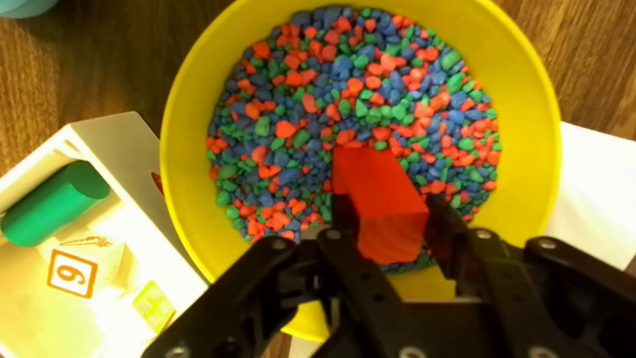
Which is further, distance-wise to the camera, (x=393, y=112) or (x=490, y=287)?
(x=393, y=112)

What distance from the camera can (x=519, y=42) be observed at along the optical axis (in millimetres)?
141

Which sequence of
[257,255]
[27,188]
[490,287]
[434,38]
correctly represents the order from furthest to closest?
[27,188], [434,38], [257,255], [490,287]

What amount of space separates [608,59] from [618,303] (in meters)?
0.178

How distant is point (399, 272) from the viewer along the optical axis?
0.742ft

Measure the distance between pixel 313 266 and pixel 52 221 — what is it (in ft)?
0.639

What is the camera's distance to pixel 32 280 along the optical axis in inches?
9.73

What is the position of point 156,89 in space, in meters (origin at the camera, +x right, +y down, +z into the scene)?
(-0.103, -0.057, 0.229)

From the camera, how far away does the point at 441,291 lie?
20.5 centimetres

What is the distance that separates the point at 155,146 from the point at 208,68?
90 millimetres

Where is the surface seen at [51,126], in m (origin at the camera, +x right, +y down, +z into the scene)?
(-0.175, -0.035, 0.239)

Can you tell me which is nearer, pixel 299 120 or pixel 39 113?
pixel 299 120

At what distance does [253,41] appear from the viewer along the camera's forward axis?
0.167 metres

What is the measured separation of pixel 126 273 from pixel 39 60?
15.0cm

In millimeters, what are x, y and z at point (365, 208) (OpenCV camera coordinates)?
(19, 11, 151)

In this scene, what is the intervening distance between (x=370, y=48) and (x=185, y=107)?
88 mm

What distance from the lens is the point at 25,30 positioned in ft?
0.730

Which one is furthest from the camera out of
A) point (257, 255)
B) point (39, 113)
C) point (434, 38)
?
point (39, 113)

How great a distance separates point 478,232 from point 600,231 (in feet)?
0.535

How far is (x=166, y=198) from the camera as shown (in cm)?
16.8

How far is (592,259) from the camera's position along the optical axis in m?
0.111

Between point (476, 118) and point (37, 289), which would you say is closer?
point (476, 118)

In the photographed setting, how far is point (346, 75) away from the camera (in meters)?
0.167
